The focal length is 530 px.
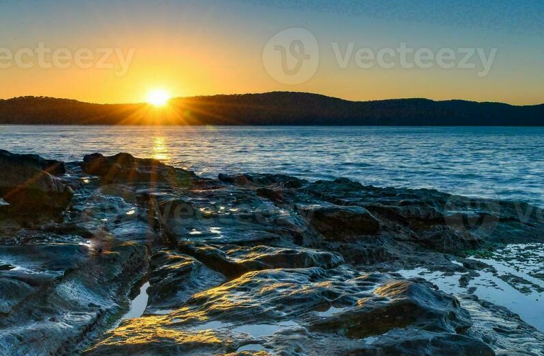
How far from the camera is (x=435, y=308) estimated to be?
4714 millimetres

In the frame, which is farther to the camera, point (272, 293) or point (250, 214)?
point (250, 214)

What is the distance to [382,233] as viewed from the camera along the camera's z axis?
1009 cm

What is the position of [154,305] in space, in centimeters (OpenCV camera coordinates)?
(-126, 140, 593)

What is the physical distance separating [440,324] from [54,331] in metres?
3.45

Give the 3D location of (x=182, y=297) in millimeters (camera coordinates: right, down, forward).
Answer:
(-985, 1346, 6041)

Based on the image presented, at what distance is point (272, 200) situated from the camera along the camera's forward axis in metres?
13.6

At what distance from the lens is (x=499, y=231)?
1135 centimetres

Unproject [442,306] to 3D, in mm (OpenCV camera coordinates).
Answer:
(1632, 1229, 4858)

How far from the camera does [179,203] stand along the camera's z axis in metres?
11.9

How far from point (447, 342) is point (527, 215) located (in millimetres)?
10342

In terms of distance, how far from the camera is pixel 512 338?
4.95 metres

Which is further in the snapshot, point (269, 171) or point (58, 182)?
point (269, 171)

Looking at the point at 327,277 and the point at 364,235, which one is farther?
the point at 364,235

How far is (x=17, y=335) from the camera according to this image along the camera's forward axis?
4.69m

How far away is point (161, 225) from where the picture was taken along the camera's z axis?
32.8 feet

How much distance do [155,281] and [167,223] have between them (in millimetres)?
3172

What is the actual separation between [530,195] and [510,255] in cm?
1062

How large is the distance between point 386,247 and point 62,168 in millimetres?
11244

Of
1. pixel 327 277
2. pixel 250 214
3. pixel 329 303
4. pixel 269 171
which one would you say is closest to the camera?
pixel 329 303

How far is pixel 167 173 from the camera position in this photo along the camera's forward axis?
62.5 feet

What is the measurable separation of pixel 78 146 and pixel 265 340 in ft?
177

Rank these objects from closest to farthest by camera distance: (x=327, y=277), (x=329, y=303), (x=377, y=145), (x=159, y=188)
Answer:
(x=329, y=303)
(x=327, y=277)
(x=159, y=188)
(x=377, y=145)
